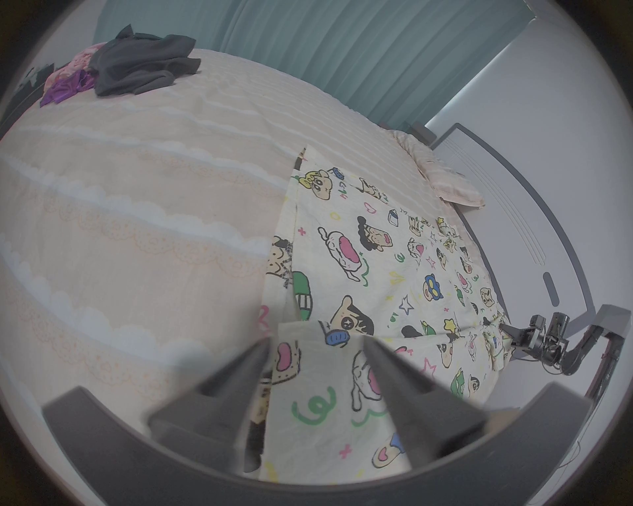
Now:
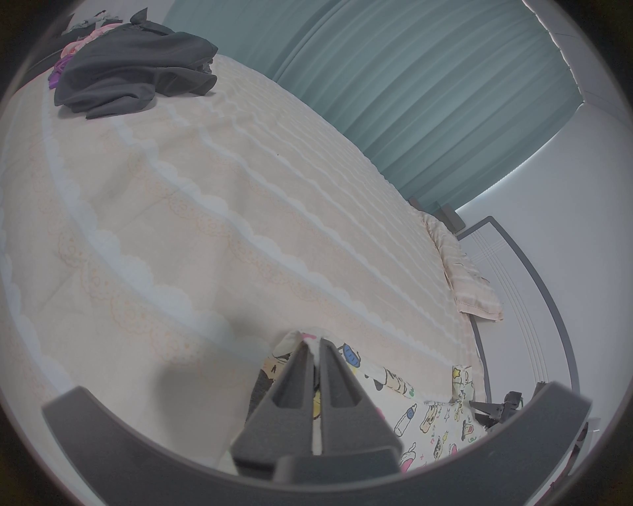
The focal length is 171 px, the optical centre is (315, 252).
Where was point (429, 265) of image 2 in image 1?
[400, 161]
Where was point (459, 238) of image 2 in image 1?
[432, 148]
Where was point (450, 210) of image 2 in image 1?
[420, 127]
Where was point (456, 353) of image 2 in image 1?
[438, 215]
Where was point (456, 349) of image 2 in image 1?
[437, 213]
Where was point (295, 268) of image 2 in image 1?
[297, 133]
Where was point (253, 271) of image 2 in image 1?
[278, 131]
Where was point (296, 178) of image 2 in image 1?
[280, 105]
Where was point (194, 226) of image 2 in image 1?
[245, 118]
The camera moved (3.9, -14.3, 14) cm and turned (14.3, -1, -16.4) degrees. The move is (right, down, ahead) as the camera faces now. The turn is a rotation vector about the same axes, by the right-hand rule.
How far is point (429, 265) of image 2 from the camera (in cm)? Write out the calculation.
Match in image 1: (400, 161)
Lens distortion: too large to triangulate
Depth ~ 50.8 cm
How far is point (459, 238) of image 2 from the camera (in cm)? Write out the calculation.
Match in image 1: (432, 148)
Lens distortion: too large to triangulate
Depth ~ 102.7 cm
